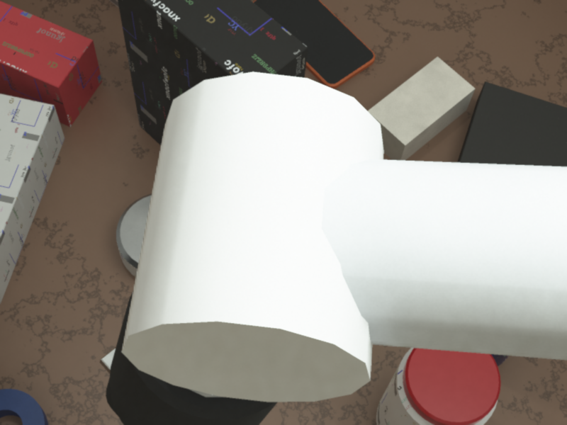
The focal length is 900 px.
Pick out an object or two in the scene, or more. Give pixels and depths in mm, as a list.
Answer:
- block (421, 108): 902 mm
- jar (441, 389): 669 mm
- phone (322, 38): 975 mm

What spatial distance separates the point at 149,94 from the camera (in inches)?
33.13

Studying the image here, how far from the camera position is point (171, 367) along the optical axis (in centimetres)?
27.9

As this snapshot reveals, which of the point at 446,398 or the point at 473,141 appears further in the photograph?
the point at 473,141

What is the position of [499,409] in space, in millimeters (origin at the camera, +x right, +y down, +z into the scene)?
(193, 177, 807)

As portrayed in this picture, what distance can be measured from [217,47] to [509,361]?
1.288ft

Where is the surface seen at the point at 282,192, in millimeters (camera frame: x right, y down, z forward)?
(0, -6, 256)

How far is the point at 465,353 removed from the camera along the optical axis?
68.2 cm

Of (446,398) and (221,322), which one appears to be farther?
(446,398)

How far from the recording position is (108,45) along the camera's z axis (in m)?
0.968

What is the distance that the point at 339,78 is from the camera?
952 millimetres

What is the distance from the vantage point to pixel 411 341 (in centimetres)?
26.5

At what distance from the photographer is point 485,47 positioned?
39.00 inches

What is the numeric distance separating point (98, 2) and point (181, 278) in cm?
80.5

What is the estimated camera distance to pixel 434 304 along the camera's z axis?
25.3cm

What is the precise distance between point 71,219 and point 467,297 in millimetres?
674

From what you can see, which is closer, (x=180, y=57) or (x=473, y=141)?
(x=180, y=57)

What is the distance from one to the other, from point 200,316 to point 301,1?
2.633 feet
